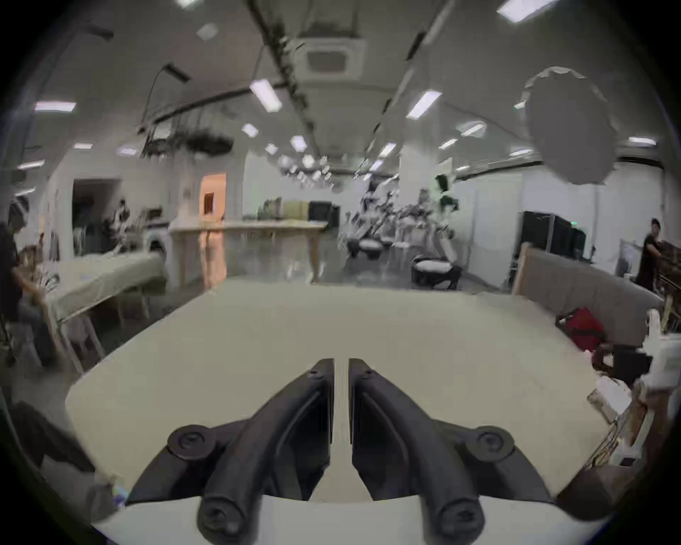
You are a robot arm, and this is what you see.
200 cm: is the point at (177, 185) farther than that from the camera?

Yes

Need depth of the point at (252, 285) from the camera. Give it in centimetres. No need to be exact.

110 cm

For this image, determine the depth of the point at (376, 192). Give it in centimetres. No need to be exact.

372 cm

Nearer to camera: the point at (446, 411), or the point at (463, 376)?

The point at (446, 411)

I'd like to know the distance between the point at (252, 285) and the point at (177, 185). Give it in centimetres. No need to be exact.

728 cm

